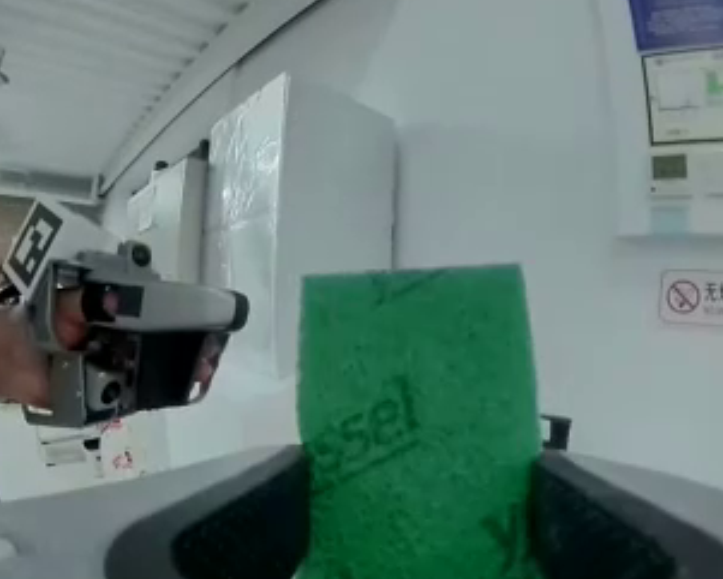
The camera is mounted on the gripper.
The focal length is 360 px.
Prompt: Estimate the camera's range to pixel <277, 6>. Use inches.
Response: Looking through the camera, pixel <277, 6> is about 59.6in away.

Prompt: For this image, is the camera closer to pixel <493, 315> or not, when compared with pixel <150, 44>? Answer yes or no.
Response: Yes.

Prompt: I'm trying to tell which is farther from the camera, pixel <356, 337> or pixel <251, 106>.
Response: Of pixel <356, 337> and pixel <251, 106>, the one sitting further away is pixel <251, 106>.

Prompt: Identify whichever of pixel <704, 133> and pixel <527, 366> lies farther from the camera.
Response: Between pixel <704, 133> and pixel <527, 366>, the object deeper in the scene is pixel <704, 133>.

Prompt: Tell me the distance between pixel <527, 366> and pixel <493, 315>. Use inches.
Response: Measured in 3D, the distance from pixel <527, 366> to pixel <493, 315> is 0.7in.

